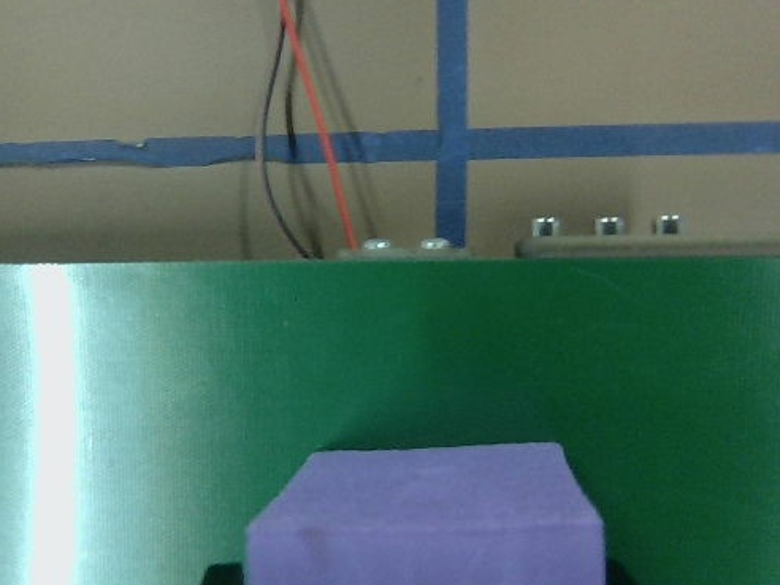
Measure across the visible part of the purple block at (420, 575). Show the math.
Physical span ≈ 6.5 cm
Edges: (248, 575), (603, 575)
Span in the image = 603 - 248 = 355 px
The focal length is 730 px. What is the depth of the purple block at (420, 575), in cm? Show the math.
Depth = focal length × physical span / span in the image = 730 × 6.5 / 355 = 13.4 cm
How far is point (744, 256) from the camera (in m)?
0.167
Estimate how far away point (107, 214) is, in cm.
25.8
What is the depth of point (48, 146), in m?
0.260
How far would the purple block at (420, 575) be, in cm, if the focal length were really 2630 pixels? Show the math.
Depth = focal length × physical span / span in the image = 2630 × 6.5 / 355 = 48.2 cm
